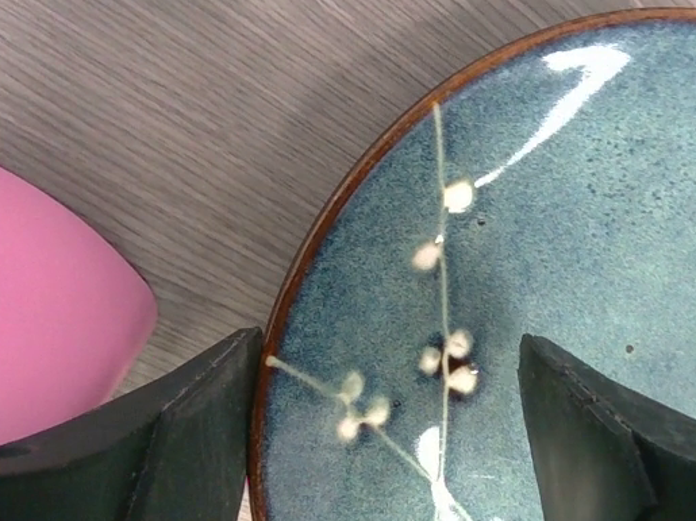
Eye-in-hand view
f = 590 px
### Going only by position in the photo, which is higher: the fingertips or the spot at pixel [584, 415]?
The fingertips

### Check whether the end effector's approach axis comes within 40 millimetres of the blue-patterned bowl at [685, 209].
No

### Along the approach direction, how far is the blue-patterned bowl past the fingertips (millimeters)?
31 millimetres

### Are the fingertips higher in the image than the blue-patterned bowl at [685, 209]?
No

